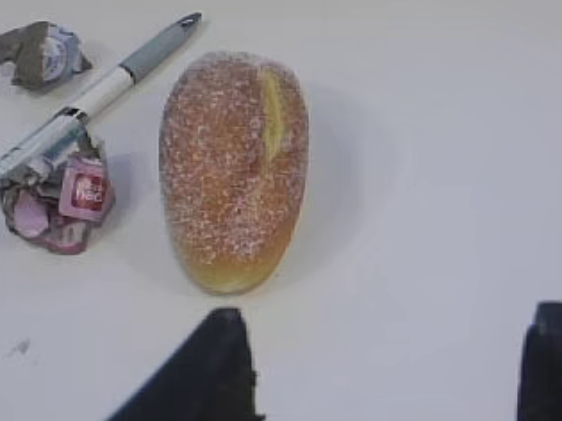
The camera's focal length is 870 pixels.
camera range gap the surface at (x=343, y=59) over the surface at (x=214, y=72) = 3.3 inches
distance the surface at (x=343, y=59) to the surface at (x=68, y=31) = 5.4 inches
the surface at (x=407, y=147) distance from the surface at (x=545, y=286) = 3.8 inches
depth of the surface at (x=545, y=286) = 14.7 inches
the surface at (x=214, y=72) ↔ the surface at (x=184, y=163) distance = 1.8 inches
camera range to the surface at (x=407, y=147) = 16.5 inches
